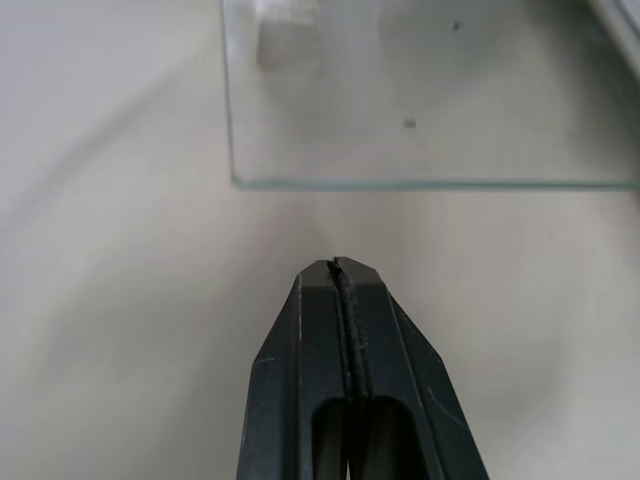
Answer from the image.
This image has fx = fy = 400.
<question>Estimate depth: pixel <259, 402>. No need to be exact. Use a full sentence.</question>
<answer>The range from the camera to pixel <259, 402> is 58 mm.</answer>
<question>Estimate depth: pixel <123, 132>. No need to be exact. Use a full sentence.</question>
<answer>The range from the camera to pixel <123, 132> is 115 mm.</answer>
<question>Estimate depth: pixel <449, 384>. No need to be exact. Use a full sentence.</question>
<answer>The range from the camera to pixel <449, 384> is 61 mm.</answer>
<question>Estimate depth: pixel <320, 280>. No need to be exact. Use a full sentence.</question>
<answer>The range from the camera to pixel <320, 280> is 79 mm.</answer>
